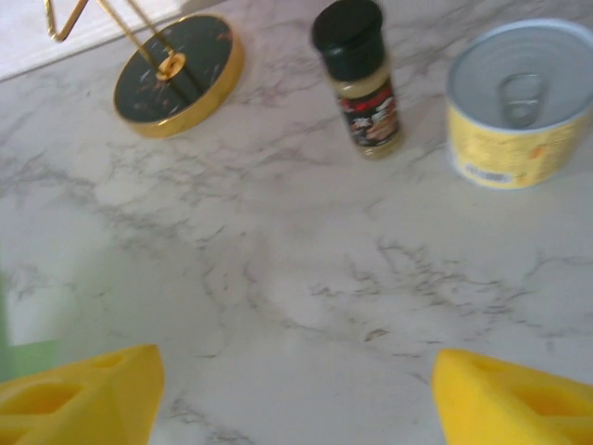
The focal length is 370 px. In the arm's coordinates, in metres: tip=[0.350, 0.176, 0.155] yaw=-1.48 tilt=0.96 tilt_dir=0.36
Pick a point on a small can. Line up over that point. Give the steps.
Small can: at (520, 87)
Where the gripper would land: (387, 394)
Gap right in the picture ≈ 0.095 m
Gap up in the picture ≈ 0.142 m
Picture right, in the arm's axes = (cos(yaw), sin(yaw)) = (cos(-1.48), sin(-1.48)) = (0.091, -0.996)
Picture up, in the arm's axes = (-sin(yaw), cos(yaw)) = (0.996, 0.091)
Move = gap right * picture right + gap up * picture up = 0.095 * (0.091, -0.996) + 0.142 * (0.996, 0.091) = (0.150, -0.082) m
Target = tip + move = (0.350, 0.176) + (0.150, -0.082) = (0.500, 0.094) m
Distance to move = sqrt(0.150^2 + (-0.082)^2) = 0.171 m
Already lined up (within 0.02 m)? 0.171 >= 0.02, so no
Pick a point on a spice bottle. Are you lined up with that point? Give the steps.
Spice bottle: at (346, 36)
Where the gripper would land: (387, 394)
Gap right in the picture ≈ 0.015 m, after correcting for the viewing angle (in raw pixels, the point is left of the landing spot)
Gap up in the picture ≈ 0.164 m
Picture right, in the arm's axes = (cos(yaw), sin(yaw)) = (cos(-1.48), sin(-1.48)) = (0.091, -0.996)
Picture up, in the arm's axes = (-sin(yaw), cos(yaw)) = (0.996, 0.091)
Move = gap right * picture right + gap up * picture up = 0.015 * (0.091, -0.996) + 0.164 * (0.996, 0.091) = (0.165, 0.000) m
Target = tip + move = (0.350, 0.176) + (0.165, 0.000) = (0.515, 0.176) m
Distance to move = sqrt(0.165^2 + 0.000^2) = 0.165 m
Lined up (within 0.02 m)? 0.165 >= 0.02, so no
